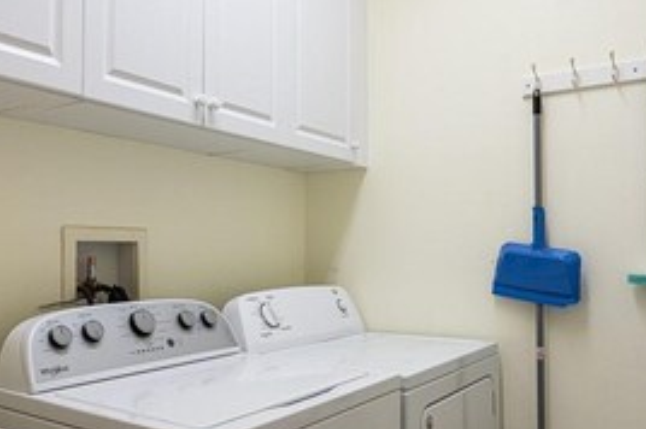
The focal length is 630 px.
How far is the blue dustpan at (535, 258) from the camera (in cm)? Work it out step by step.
Edges: (538, 206), (538, 305)
Real size: about 32.4 cm
Apparent size = 305 - 206 = 99 px
Distance = focal length * real size / apparent size = 630 * 32.4 / 99 = 206.2 cm
